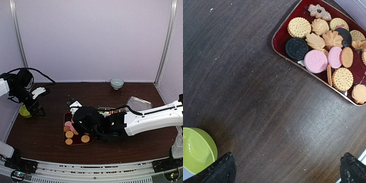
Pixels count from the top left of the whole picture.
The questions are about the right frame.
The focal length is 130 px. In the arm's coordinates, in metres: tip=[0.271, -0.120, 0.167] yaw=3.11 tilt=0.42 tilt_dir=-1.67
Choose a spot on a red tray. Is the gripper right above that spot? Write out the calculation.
Red tray: pixel (281, 37)
Where the gripper would land: (285, 121)
Gap right in the picture ≈ -0.010 m
Gap up in the picture ≈ 0.169 m
Picture right, in the arm's axes = (cos(yaw), sin(yaw)) = (cos(3.11), sin(3.11)) = (-1.000, 0.032)
Picture up, in the arm's axes = (-sin(yaw), cos(yaw)) = (-0.032, -1.000)
Move = gap right × picture right + gap up × picture up = -0.010 × (-1.000, 0.032) + 0.169 × (-0.032, -1.000) = (0.005, -0.169) m
New position = tip + move = (0.271, -0.120) + (0.005, -0.169) = (0.276, -0.289) m
Length of the move = √(0.005² + (-0.169)²) = 0.169 m
Lined up (within 0.02 m)? 0.169 ≥ 0.02, so no
